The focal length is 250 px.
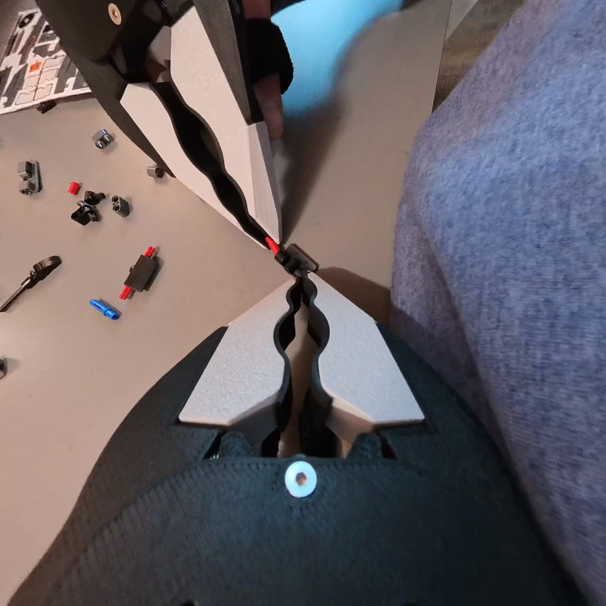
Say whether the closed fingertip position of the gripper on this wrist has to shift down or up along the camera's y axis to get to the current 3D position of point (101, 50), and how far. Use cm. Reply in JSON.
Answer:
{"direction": "up", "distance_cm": 9.6}

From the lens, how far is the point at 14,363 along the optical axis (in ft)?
0.605

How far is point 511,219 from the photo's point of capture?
0.061m

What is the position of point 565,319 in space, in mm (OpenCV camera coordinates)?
(50, 3, 48)

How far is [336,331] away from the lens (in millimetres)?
92

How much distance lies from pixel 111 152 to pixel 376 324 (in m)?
0.262

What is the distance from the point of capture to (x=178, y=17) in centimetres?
10.0

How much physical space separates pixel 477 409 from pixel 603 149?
67 mm

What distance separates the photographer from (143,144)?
0.139 meters

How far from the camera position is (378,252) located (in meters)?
0.154

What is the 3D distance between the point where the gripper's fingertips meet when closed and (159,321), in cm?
10.3

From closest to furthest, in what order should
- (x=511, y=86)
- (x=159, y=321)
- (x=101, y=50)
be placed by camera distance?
(x=511, y=86)
(x=101, y=50)
(x=159, y=321)

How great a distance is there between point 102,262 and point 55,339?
0.064m

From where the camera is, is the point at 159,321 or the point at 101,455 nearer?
the point at 101,455

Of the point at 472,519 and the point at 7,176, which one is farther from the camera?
the point at 7,176

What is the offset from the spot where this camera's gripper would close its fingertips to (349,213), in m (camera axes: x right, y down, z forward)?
(0.030, -0.042, 0.012)

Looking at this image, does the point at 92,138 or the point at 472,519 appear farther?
the point at 92,138

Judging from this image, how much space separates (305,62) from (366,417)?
0.255 m

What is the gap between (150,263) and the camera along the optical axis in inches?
6.90

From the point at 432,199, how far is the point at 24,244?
11.84 inches

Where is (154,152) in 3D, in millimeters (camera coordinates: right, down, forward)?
(-82, -83, 140)

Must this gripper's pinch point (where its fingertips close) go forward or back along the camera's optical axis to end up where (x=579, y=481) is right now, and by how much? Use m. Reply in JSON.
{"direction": "back", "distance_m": 0.108}

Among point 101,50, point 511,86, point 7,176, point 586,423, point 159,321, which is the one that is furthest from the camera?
point 7,176

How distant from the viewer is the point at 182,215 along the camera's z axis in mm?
187

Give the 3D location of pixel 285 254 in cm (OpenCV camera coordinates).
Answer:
(-1.1, -3.0, 15.9)

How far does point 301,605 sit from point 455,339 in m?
0.081

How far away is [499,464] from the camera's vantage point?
5.5 centimetres
